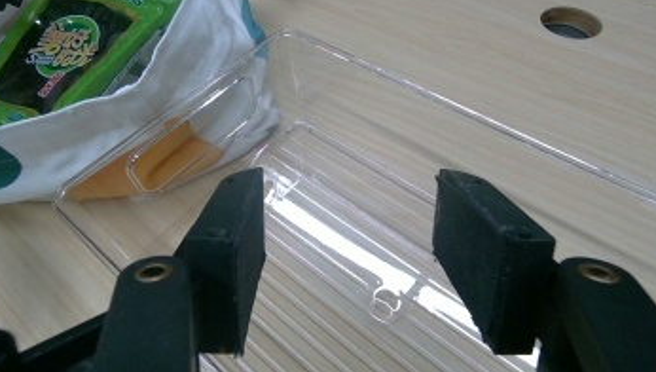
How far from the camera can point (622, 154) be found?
0.275 m

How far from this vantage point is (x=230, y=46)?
0.228m

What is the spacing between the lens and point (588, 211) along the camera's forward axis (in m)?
0.251

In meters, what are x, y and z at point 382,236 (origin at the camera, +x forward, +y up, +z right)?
(0.245, -0.030, 0.032)

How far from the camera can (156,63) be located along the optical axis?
0.615 feet

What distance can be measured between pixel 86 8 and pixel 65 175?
13.7 cm

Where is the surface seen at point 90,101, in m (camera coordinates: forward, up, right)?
(0.176, 0.037, -0.105)

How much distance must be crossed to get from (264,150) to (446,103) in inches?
5.44

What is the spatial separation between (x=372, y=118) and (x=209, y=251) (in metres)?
0.241

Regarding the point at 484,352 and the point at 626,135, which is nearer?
the point at 484,352

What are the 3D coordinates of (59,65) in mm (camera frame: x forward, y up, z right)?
(264, 80, -179)

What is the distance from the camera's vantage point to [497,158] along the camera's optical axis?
27.6 centimetres

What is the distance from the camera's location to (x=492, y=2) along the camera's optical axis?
383 mm

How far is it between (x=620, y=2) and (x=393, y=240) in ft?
1.080

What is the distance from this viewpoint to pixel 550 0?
14.97 inches

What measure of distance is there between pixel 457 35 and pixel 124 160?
287 mm

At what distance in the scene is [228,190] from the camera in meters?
0.094

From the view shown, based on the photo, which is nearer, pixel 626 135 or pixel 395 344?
pixel 395 344

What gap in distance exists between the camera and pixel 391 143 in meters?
0.286

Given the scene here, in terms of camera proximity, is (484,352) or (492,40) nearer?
(484,352)

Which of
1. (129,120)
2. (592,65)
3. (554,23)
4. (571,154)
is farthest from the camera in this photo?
(554,23)

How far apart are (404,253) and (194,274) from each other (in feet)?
0.583

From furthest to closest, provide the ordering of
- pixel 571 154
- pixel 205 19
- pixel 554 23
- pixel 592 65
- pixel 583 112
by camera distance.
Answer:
1. pixel 554 23
2. pixel 592 65
3. pixel 583 112
4. pixel 571 154
5. pixel 205 19
